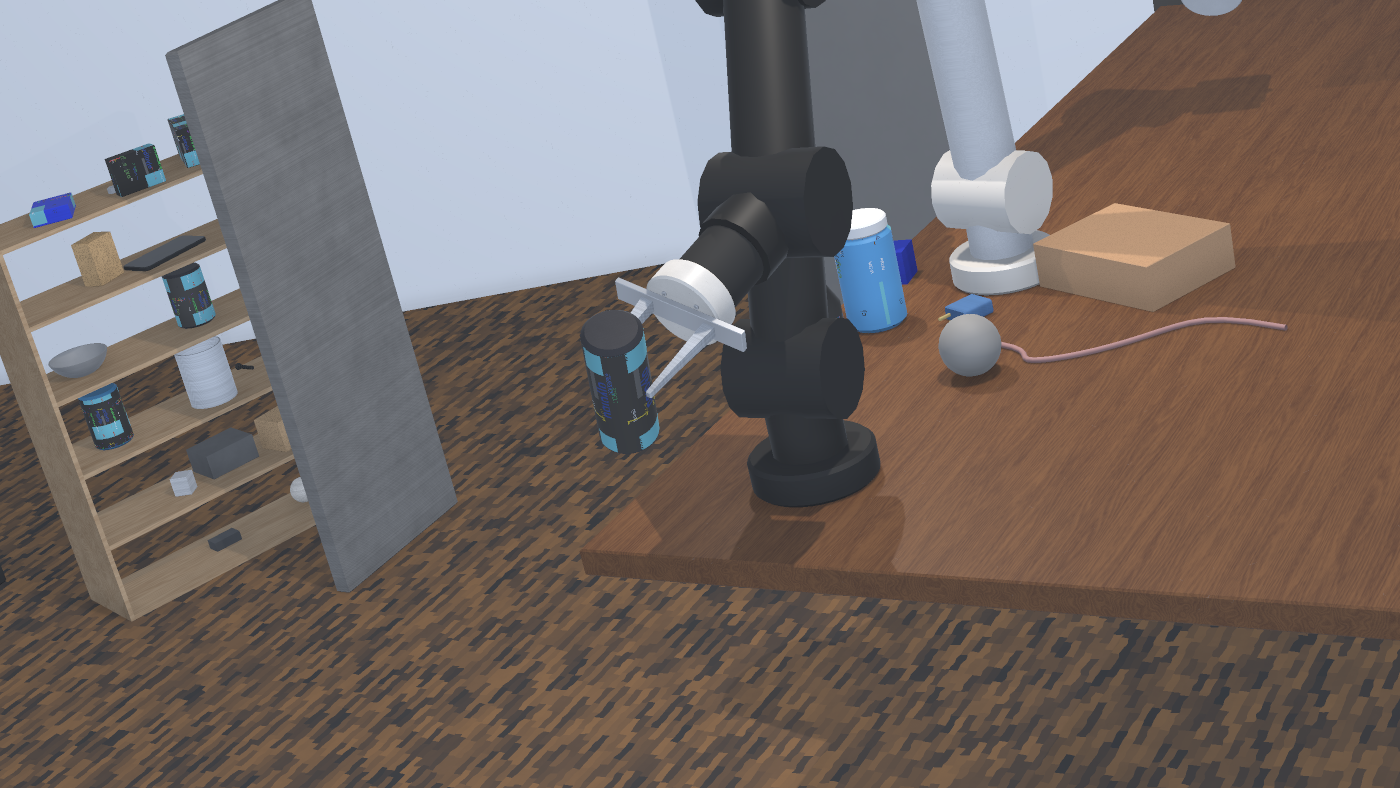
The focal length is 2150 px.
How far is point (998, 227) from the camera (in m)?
2.477
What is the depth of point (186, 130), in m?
3.983
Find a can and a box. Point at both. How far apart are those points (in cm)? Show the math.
Can: at (620, 381), depth ≈ 179.1 cm
Box: at (1135, 256), depth ≈ 236.7 cm
Difference across the image ≈ 56.4 cm
Depth difference = 236.7 - 179.1 = 57.6 cm
Straight-line distance = √(difference across the image² + depth difference²) = √(56.4² + 57.6²) = 80.6 cm
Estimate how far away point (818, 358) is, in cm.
204.2
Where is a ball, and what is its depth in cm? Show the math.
Pixel: (969, 345)
Edge pixels: (939, 345), (1000, 345)
Span in the image = 1000 - 939 = 61 px
Physical span ≈ 6.4 cm
Distance = focal length × physical span / span in the image = 2150 × 6.4 / 61 = 225.6 cm
